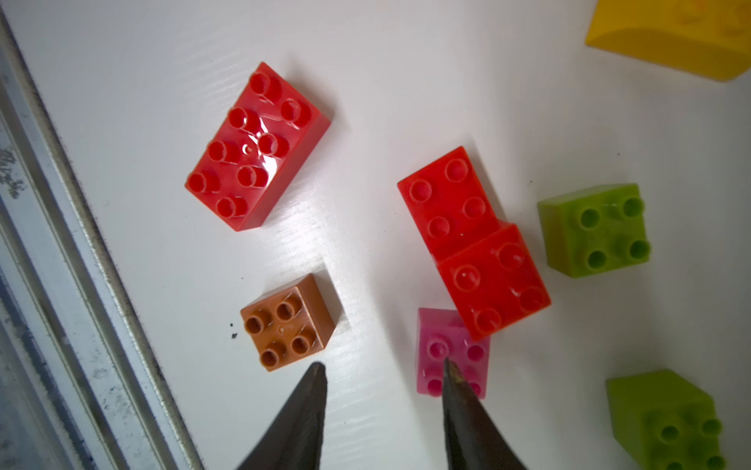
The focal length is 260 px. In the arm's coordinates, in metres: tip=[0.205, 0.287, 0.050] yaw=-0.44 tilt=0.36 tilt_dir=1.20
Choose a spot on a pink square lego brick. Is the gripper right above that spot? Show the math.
Pink square lego brick: at (444, 340)
Spot straight below the gripper: (385, 324)
Offset right in the picture ≈ 0.027 m
Offset up in the picture ≈ 0.004 m
Picture right, in the arm's axes = (cos(yaw), sin(yaw)) = (cos(-0.44), sin(-0.44)) = (0.905, -0.426)
Picture up, in the arm's axes = (-sin(yaw), cos(yaw)) = (0.426, 0.905)
Move = offset right · picture right + offset up · picture up = 0.027 · (0.905, -0.426) + 0.004 · (0.426, 0.905) = (0.026, -0.008) m
Target = tip + move = (0.205, 0.287) + (0.026, -0.008) = (0.231, 0.279) m
Length of the move = √(0.026² + (-0.008)²) = 0.027 m
Lined up (within 0.02 m)? 0.027 ≥ 0.02, so no
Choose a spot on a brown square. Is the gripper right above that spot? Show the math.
Brown square: at (288, 322)
Spot straight below the gripper: (385, 324)
Offset right in the picture ≈ -0.045 m
Offset up in the picture ≈ 0.007 m
Picture right, in the arm's axes = (cos(yaw), sin(yaw)) = (cos(-0.44), sin(-0.44)) = (0.905, -0.426)
Picture up, in the arm's axes = (-sin(yaw), cos(yaw)) = (0.426, 0.905)
Move = offset right · picture right + offset up · picture up = -0.045 · (0.905, -0.426) + 0.007 · (0.426, 0.905) = (-0.038, 0.026) m
Target = tip + move = (0.205, 0.287) + (-0.038, 0.026) = (0.167, 0.313) m
Length of the move = √((-0.038)² + 0.026²) = 0.046 m
Lined up (within 0.02 m)? 0.046 ≥ 0.02, so no
